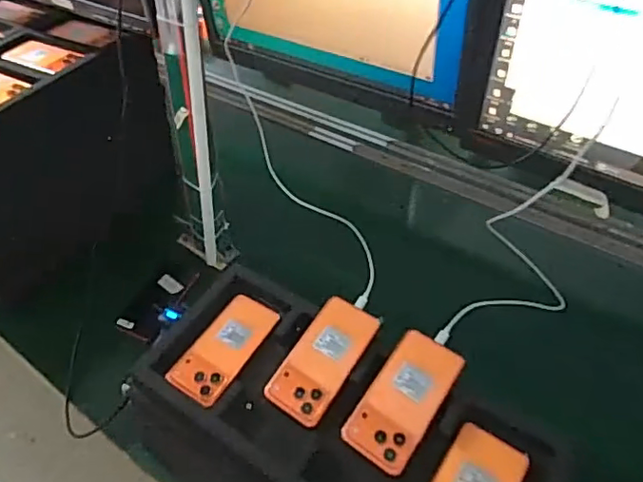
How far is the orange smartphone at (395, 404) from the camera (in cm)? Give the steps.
Edges: (437, 342), (367, 459)
Actual size parallel to the image plane ≈ 16.2 cm
Size in the image = sqrt((437 - 367)^2 + (459 - 342)^2) = 136 px
Focal length ≈ 560 px
Depth = focal length * actual size / size in the image = 560 * 16.2 / 136 = 66.7 cm
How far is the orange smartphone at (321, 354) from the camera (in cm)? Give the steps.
Edges: (356, 307), (287, 414)
Actual size parallel to the image plane ≈ 16.4 cm
Size in the image = sqrt((356 - 287)^2 + (414 - 307)^2) = 127 px
Depth = focal length * actual size / size in the image = 560 * 16.4 / 127 = 72.3 cm
